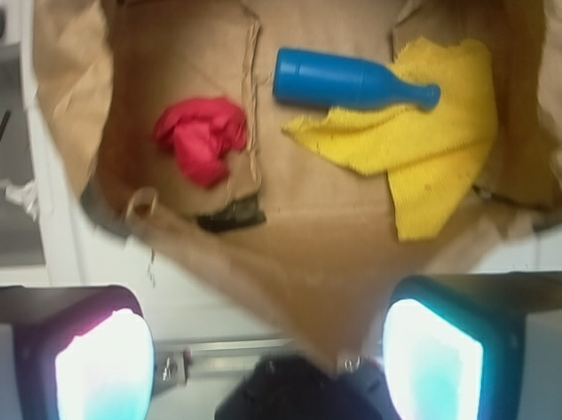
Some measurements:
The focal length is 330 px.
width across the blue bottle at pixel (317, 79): 1.3 in
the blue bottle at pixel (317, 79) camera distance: 8.6 in
